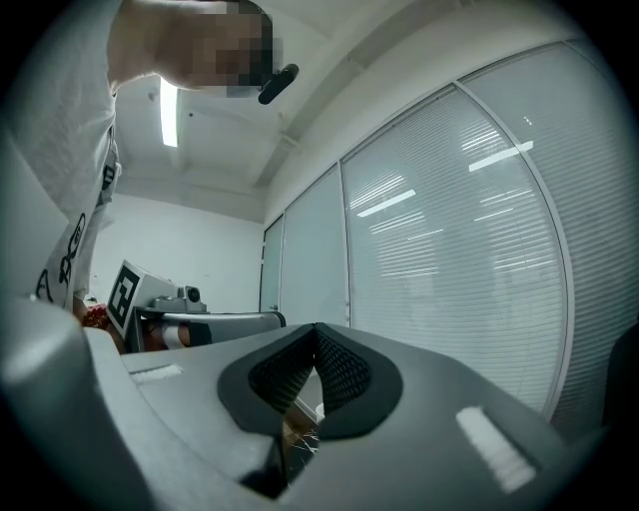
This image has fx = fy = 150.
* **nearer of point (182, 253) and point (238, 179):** point (182, 253)
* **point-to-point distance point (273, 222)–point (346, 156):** 1.79 metres
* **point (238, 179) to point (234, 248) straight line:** 1.62 metres
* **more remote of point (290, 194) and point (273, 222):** point (273, 222)
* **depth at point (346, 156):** 1.29 metres
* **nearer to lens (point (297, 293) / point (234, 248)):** point (297, 293)
